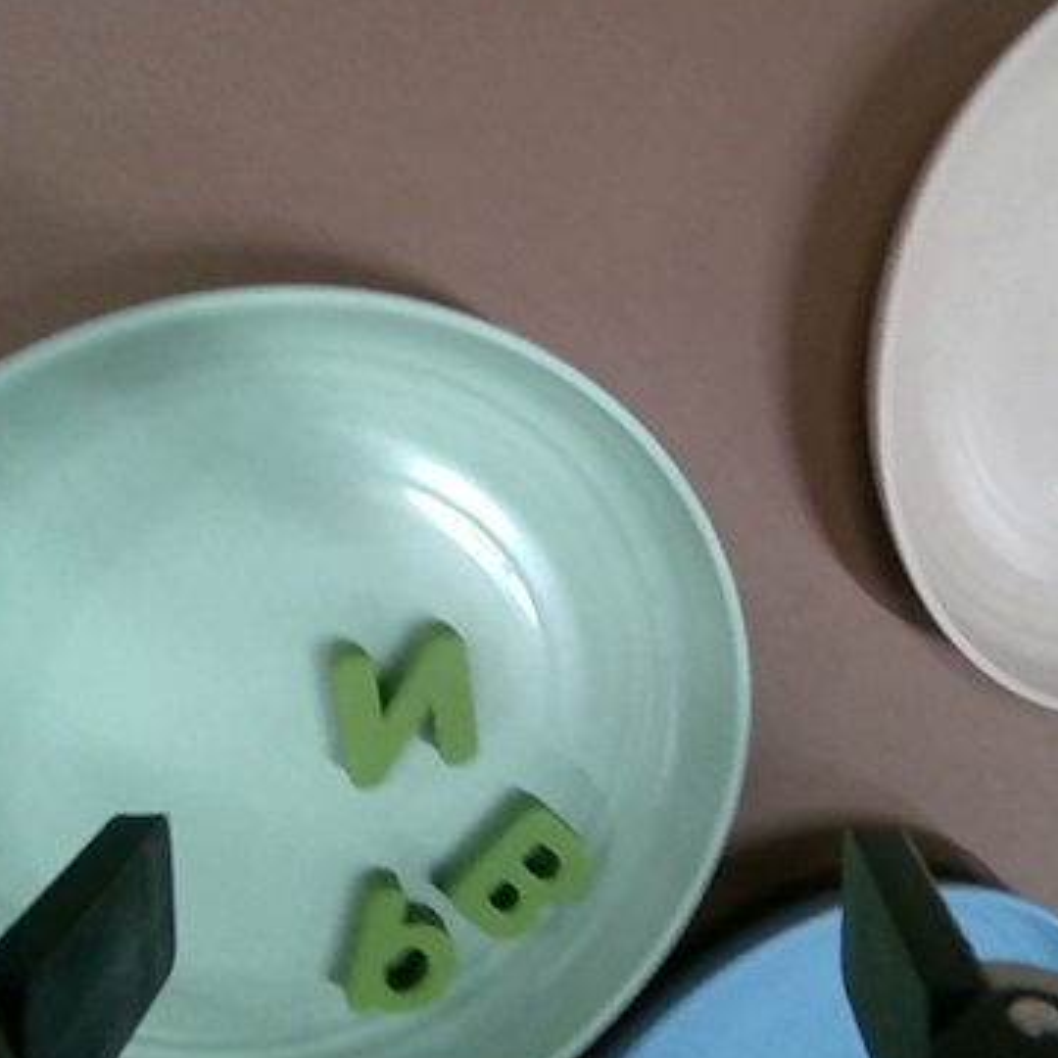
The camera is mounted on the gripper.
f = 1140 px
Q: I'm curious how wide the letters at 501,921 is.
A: 0.030 metres.
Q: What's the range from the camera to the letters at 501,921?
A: 0.267 metres.
